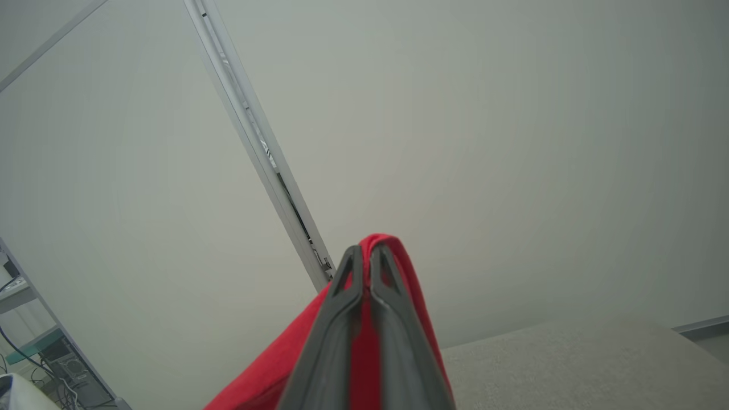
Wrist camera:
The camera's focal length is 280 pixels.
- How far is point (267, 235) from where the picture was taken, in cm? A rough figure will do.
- Roughly 70 centimetres.
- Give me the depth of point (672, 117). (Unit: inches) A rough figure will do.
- Roughly 19 inches.
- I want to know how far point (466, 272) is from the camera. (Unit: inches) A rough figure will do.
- Roughly 26 inches.
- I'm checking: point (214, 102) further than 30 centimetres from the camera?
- Yes.
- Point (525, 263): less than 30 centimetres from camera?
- No.
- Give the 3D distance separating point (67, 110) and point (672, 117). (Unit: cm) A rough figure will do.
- Roughly 134 centimetres.
